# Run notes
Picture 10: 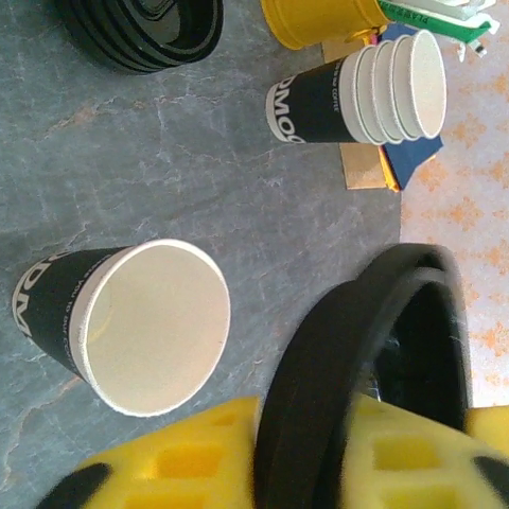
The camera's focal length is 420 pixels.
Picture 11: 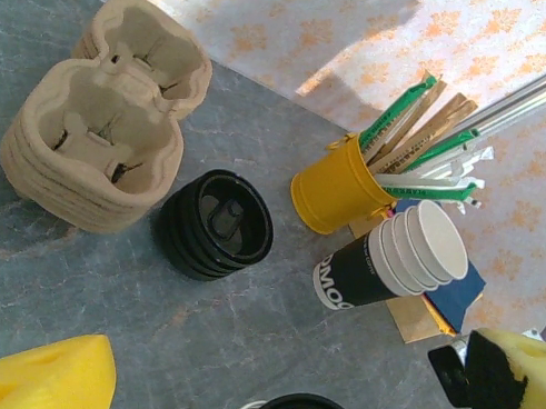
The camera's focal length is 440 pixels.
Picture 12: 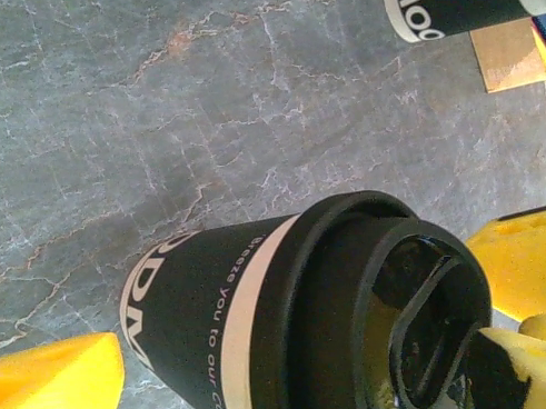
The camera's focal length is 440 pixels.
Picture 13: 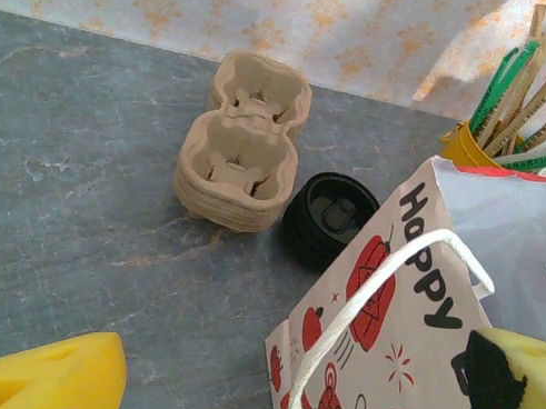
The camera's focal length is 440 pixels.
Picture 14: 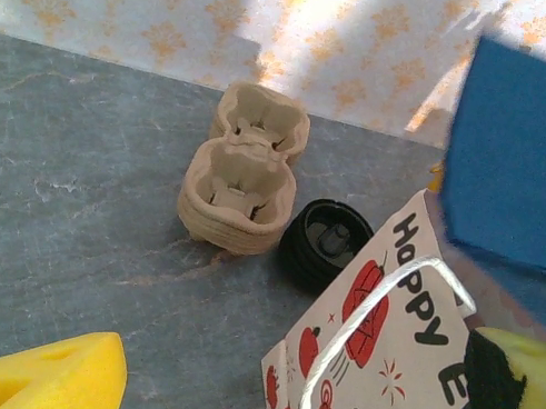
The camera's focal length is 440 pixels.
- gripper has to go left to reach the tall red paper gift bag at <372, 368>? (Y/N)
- N
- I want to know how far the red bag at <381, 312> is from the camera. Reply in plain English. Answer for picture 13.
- The red bag at <381, 312> sits about 20.3 cm away.
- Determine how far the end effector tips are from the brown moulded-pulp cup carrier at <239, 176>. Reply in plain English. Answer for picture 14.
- About 37.6 cm from the brown moulded-pulp cup carrier at <239, 176>.
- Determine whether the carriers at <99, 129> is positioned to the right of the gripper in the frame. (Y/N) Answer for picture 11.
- N
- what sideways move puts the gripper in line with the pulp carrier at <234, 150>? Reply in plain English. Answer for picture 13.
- Estimate: 6.0 cm left.
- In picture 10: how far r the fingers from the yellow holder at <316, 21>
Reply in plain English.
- Close to 40.6 cm.
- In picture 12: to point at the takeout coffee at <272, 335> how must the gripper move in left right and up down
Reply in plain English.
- You'd go 0.5 cm left and 0.0 cm up.
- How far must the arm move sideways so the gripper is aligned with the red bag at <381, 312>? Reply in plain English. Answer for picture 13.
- Should be 4.2 cm right.
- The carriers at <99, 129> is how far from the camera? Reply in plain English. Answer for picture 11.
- Depth: 34.4 cm.
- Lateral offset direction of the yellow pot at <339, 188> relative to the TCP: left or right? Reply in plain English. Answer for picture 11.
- Going by the photo, right.
